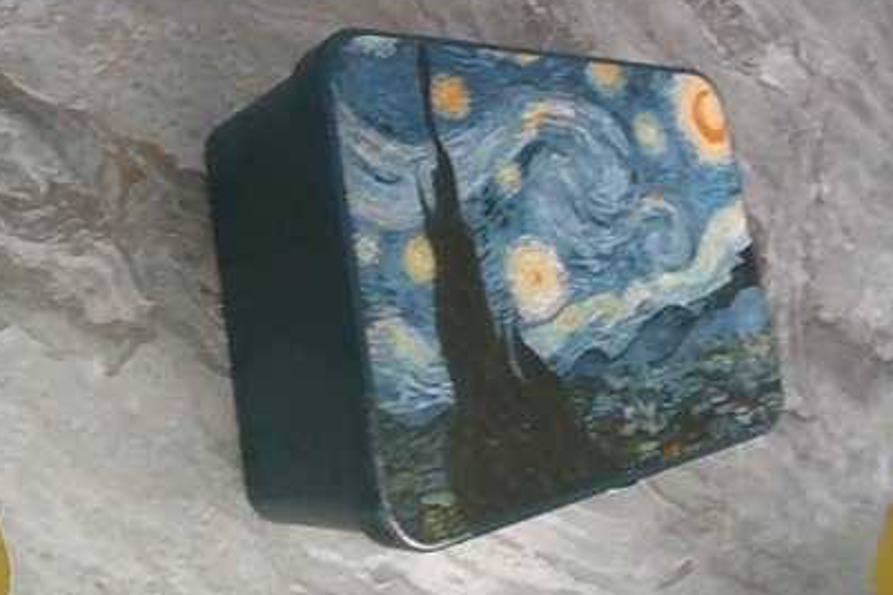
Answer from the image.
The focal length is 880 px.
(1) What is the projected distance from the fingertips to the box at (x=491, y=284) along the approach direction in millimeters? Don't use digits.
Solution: One hundred thirty-three millimetres.
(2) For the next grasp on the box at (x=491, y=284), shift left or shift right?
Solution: Right.
